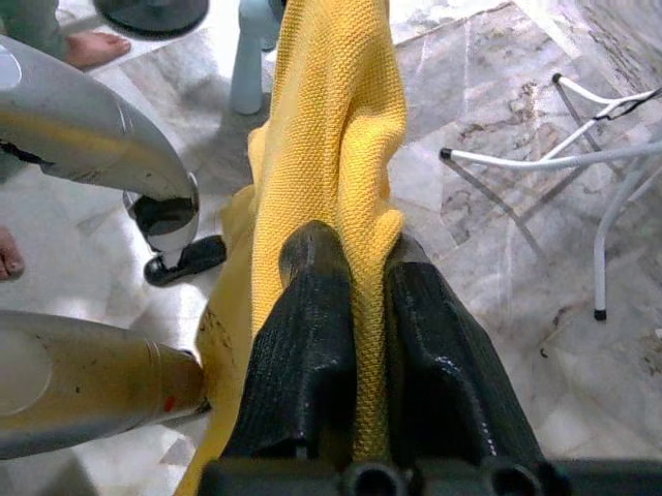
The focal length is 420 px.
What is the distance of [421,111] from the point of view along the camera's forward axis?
44.78 inches

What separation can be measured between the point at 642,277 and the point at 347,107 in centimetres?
130.5

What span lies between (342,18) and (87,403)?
324 mm

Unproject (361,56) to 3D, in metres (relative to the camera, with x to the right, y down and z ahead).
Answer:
(0.007, -0.044, 0.097)

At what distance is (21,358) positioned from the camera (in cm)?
26.2

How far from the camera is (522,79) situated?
124.2 cm

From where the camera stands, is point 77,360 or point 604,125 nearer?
point 77,360

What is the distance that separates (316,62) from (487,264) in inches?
39.50

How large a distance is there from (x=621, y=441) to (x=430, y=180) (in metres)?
0.74

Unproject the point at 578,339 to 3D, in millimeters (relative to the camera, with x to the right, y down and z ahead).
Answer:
(597, 228, 1003)

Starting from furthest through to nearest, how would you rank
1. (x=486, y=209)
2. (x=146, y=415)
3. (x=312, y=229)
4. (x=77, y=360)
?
(x=486, y=209) → (x=146, y=415) → (x=77, y=360) → (x=312, y=229)

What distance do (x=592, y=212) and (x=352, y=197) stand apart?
1275 mm

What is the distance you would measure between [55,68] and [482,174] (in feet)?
3.25

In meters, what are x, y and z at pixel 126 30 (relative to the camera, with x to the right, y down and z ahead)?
(-0.525, -0.552, 1.067)

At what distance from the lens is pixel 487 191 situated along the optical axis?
3.588ft

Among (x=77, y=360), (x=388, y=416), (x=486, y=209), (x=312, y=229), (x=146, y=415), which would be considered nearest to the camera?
(x=388, y=416)

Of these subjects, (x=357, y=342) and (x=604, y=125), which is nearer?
(x=357, y=342)

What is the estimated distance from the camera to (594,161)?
0.87 meters

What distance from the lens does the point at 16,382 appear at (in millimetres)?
256

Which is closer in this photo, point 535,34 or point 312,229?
point 312,229

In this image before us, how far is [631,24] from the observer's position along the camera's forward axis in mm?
1420

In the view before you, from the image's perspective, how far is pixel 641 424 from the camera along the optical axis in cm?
95.8

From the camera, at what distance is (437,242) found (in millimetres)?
1019
